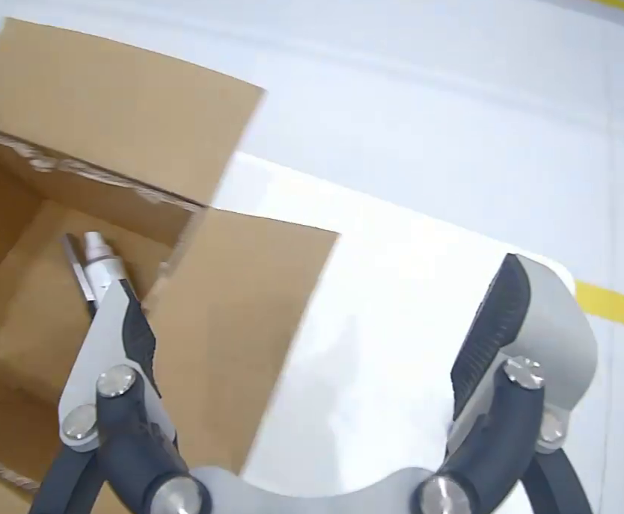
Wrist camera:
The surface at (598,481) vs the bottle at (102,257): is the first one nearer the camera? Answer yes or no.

No.

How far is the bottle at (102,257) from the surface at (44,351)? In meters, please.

0.122 meters.

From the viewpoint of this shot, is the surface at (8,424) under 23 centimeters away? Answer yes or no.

No.

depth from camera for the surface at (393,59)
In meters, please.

1.424 meters.

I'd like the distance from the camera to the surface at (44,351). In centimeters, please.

42.1 centimeters.

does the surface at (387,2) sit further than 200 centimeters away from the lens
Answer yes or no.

No.

